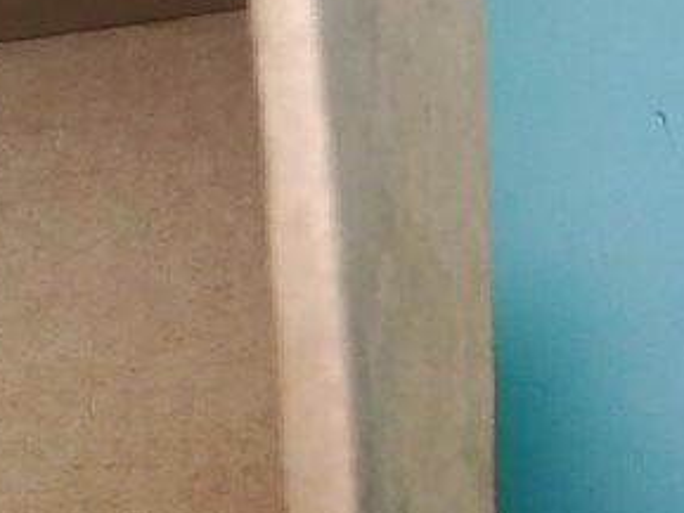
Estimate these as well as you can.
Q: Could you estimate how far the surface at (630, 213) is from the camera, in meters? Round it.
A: 0.30
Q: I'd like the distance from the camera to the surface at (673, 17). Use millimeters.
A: 315
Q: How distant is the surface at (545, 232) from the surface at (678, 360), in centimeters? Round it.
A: 5
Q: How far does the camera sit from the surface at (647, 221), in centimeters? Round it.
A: 30
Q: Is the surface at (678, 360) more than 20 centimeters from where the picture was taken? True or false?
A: true
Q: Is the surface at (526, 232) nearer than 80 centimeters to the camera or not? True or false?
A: true
